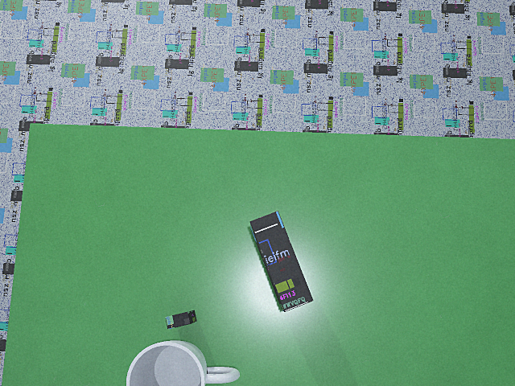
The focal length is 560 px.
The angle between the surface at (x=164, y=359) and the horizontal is 0°.
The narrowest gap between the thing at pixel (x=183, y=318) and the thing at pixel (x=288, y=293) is 10 cm.
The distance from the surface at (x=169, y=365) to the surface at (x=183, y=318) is 9 cm.
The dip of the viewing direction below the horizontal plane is 80°.
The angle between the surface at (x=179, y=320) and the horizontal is 0°.
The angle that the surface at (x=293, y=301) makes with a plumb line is 90°.
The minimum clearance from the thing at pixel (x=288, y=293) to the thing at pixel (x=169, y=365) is 9 cm.
